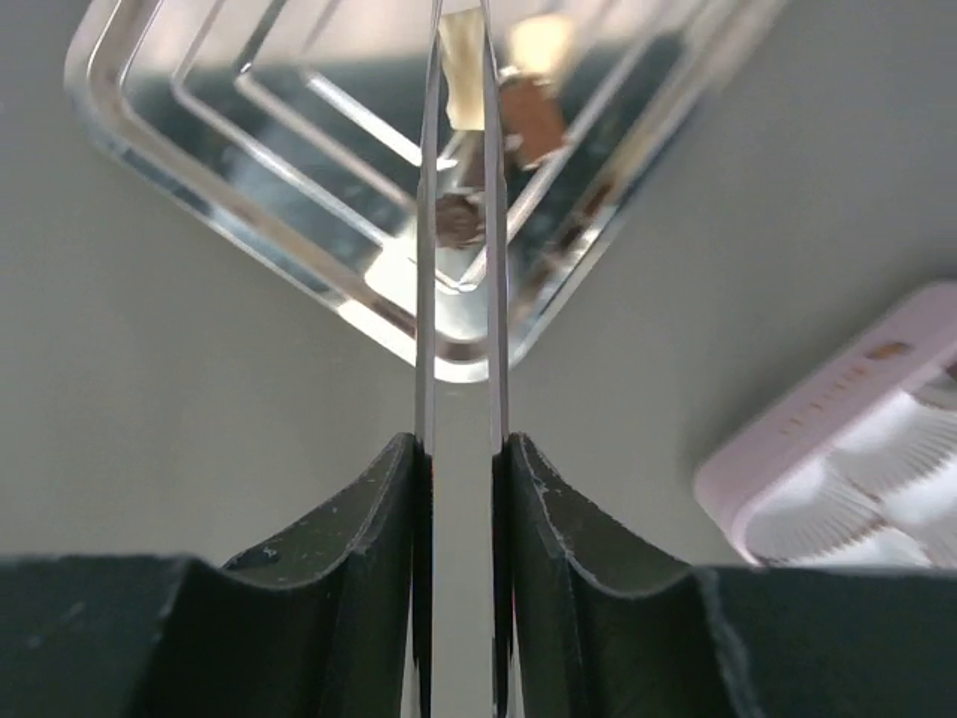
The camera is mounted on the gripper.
Input: If the tray seen at (226, 166) slid sideways at a constant speed, which way, right or left, would get it out of the photo sooner?
Output: Left
Input: Would a gripper starting at the right edge of the image have more or less risk of hitting the pink box seen at (868, 450) than one at the left edge?
Output: More
